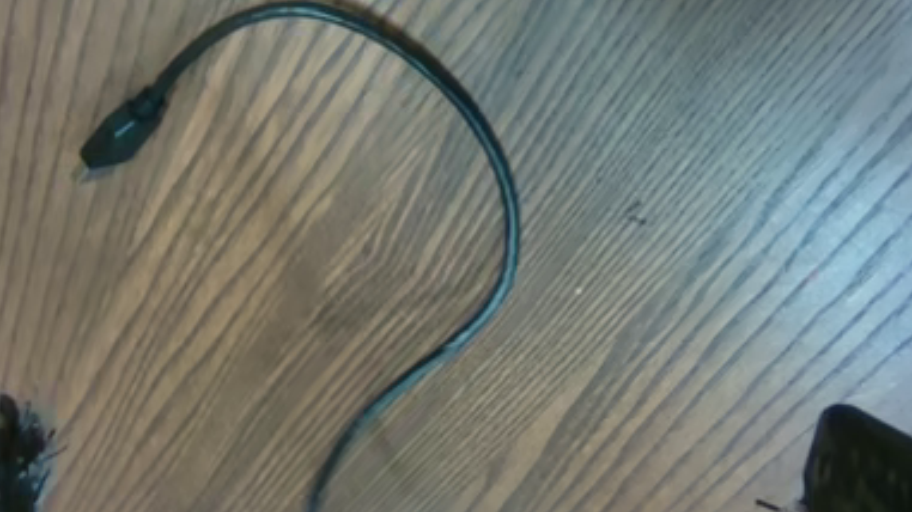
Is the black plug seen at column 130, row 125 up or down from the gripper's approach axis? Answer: down
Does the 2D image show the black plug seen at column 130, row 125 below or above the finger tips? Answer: above
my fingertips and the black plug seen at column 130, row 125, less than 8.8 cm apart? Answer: no
